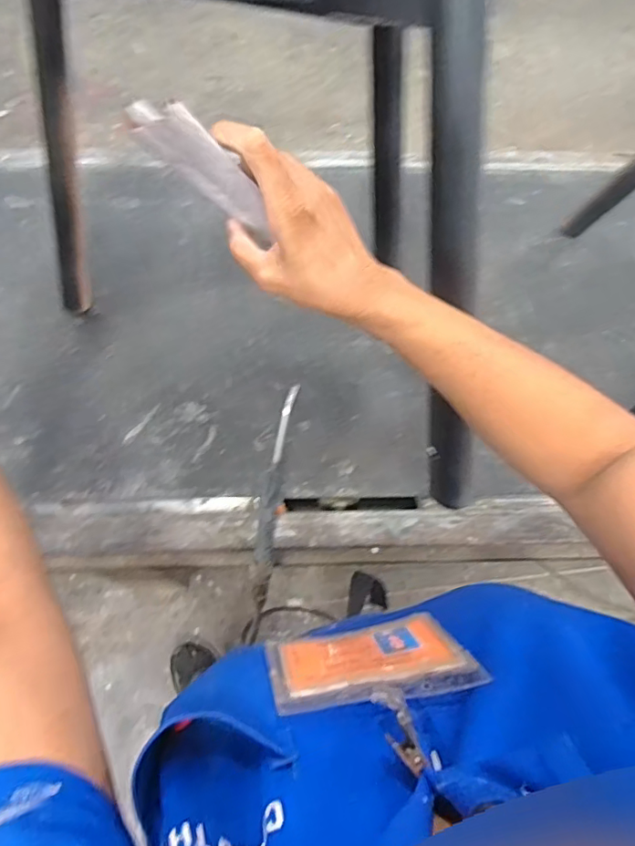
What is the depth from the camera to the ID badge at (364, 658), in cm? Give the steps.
Edges: (272, 691), (471, 654)
Physical span across the line of sight ≈ 10.7 cm
Span in the image = √((471 − 272)² + (691 − 654)²) = 202 px
Focal length ≈ 530 px
Depth = focal length × physical span ÷ span in the image = 530 × 10.7 ÷ 202 = 28.1 cm
